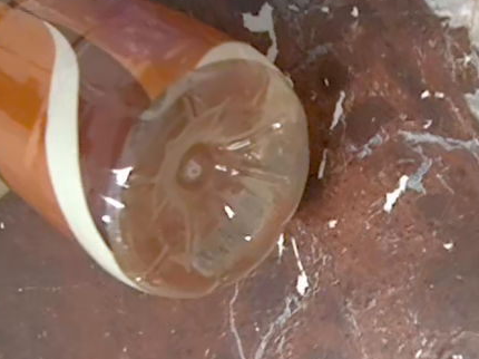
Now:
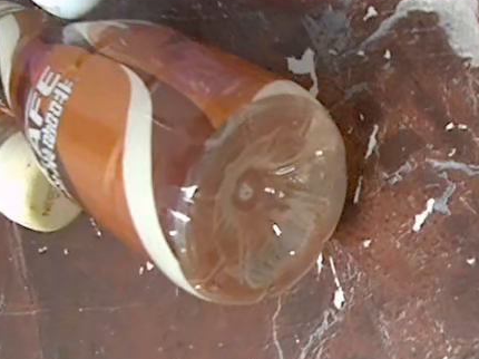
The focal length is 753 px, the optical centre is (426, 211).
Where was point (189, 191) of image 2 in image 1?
[123, 173]
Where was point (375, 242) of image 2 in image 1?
[342, 222]
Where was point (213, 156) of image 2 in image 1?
[151, 132]
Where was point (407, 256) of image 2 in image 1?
[377, 239]
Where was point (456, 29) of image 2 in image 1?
out of view
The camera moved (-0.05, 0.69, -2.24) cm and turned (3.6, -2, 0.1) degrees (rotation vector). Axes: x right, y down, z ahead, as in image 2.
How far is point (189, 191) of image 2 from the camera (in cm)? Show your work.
Match in image 1: (123, 173)
Lens distortion: small
With the camera's turn undone = (123, 173) rotated by (-3.6, 2, -0.1) degrees = (153, 221)
Shift in x = 153 - 189 = -36 px
Pixels from centre = 153 - 426 = -273 px
Depth = (focal length × move right - pixels from centre × move ahead) / shift = (753 × (-0.05) - (-273) × (-2.24)) / (-36) = (-37.65 - 611.52) / (-36) = -649.17 / (-36) = 18.0 cm
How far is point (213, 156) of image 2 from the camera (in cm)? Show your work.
Match in image 1: (151, 132)
Lens distortion: small, but non-square pixels can throw off triangulation
Estimated depth ≈ 17.7 cm
